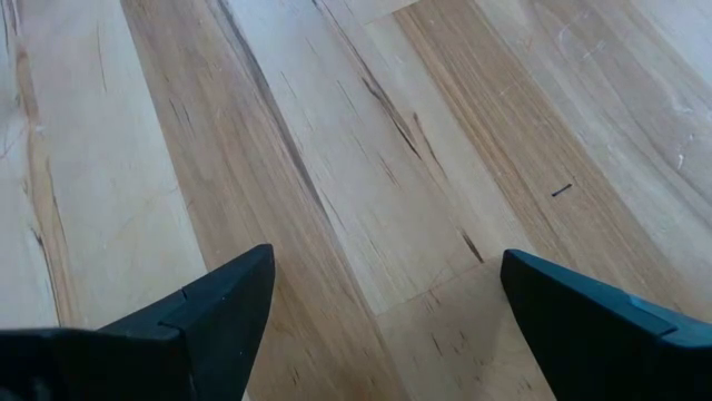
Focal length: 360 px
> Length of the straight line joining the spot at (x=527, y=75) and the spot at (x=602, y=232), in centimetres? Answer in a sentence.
From the spot at (x=527, y=75) to the spot at (x=602, y=232) it is 6.2 centimetres.
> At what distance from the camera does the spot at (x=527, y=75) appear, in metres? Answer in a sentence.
The spot at (x=527, y=75) sits 0.133 metres from the camera.
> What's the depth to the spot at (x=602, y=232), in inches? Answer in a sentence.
Along the camera's viewing axis, the spot at (x=602, y=232) is 4.5 inches out.
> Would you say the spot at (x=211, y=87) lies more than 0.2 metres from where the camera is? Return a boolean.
false
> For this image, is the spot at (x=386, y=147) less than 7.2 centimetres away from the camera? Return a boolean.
false
